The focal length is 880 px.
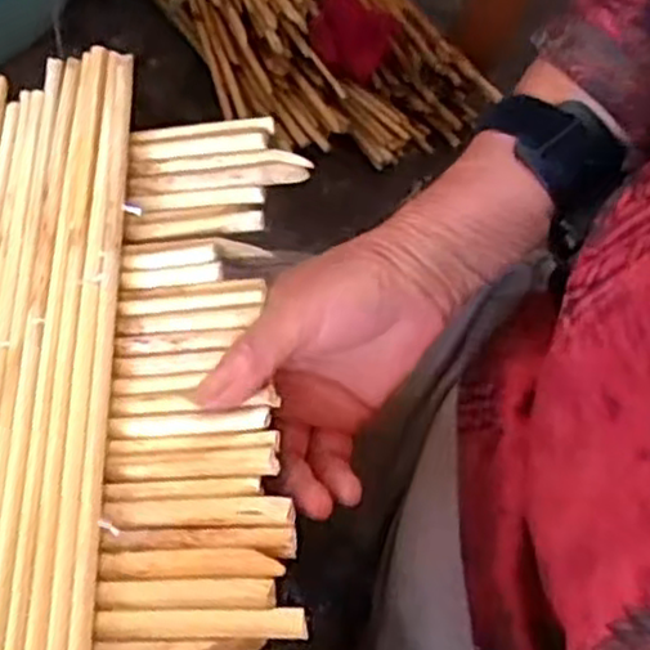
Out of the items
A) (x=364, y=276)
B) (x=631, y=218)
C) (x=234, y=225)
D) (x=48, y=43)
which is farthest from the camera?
(x=48, y=43)

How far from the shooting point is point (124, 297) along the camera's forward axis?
0.389 metres

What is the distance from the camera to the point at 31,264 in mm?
395

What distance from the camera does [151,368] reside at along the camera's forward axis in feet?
1.226

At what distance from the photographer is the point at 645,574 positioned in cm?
27.6

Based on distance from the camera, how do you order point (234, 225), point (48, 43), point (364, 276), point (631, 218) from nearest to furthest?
1. point (631, 218)
2. point (364, 276)
3. point (234, 225)
4. point (48, 43)

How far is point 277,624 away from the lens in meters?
0.322

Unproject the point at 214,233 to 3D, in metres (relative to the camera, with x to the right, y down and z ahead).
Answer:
(-0.052, -0.043, 0.404)

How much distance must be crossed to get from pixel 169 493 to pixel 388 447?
0.138 meters

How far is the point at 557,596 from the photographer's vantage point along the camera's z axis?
302 millimetres

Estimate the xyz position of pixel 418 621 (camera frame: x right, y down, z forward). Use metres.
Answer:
(0.038, 0.123, 0.398)

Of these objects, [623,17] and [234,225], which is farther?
[234,225]

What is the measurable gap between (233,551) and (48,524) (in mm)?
74

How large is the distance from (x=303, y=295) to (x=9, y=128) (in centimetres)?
19.2

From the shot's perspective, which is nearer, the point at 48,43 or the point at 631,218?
the point at 631,218

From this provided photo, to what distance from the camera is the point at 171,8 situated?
0.917 meters

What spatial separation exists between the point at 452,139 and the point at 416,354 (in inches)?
21.36

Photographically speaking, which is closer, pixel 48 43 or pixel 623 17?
pixel 623 17

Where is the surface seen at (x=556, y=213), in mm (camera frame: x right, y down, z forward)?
(98, -50, 387)

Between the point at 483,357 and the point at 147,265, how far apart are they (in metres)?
0.163

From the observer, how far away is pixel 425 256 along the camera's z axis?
0.373 m

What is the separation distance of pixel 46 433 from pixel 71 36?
27.53 inches

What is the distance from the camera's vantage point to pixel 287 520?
33.6cm
